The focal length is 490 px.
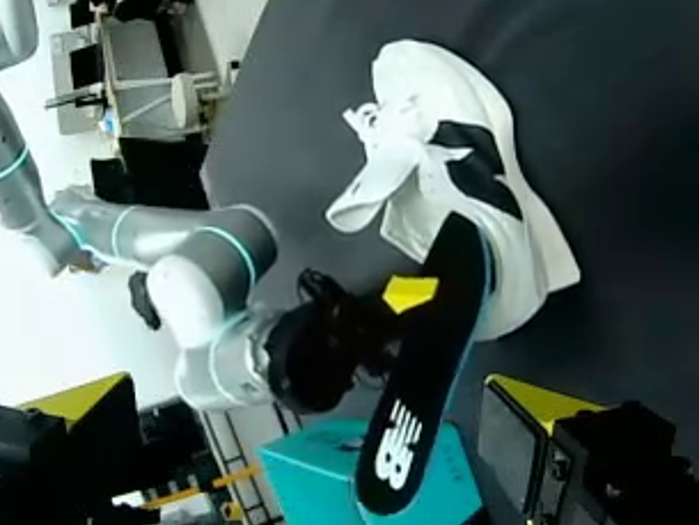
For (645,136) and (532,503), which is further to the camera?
(645,136)

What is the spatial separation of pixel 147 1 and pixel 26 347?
268.9 cm

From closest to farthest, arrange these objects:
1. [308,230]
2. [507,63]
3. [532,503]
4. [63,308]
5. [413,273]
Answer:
[532,503], [507,63], [413,273], [308,230], [63,308]

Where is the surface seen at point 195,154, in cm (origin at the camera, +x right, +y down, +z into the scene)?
(-75.1, -52.0, 224.5)

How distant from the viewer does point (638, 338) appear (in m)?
0.34

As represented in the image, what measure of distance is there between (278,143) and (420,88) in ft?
1.43

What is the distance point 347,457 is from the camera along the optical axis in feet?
1.96

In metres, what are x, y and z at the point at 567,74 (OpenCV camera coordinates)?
(0.175, -0.142, 0.334)

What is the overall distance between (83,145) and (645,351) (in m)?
3.76

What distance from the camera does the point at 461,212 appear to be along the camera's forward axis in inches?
14.33

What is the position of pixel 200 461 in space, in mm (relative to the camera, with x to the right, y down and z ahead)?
(-862, 1222, 2647)

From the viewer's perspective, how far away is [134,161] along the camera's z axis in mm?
1950

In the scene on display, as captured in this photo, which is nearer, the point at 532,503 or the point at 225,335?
the point at 532,503

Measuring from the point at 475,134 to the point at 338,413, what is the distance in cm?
64.3

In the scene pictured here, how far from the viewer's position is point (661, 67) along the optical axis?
0.27 m

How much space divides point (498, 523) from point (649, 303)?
0.38m

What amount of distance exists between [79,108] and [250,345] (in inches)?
138.83

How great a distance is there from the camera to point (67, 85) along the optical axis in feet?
10.27

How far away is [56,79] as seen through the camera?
10.184 ft

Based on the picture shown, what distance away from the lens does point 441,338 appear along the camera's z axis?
31.6 cm

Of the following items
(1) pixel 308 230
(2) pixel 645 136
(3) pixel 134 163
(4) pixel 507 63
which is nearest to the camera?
(2) pixel 645 136

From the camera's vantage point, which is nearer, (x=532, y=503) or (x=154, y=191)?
(x=532, y=503)

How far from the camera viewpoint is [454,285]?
13.78 inches
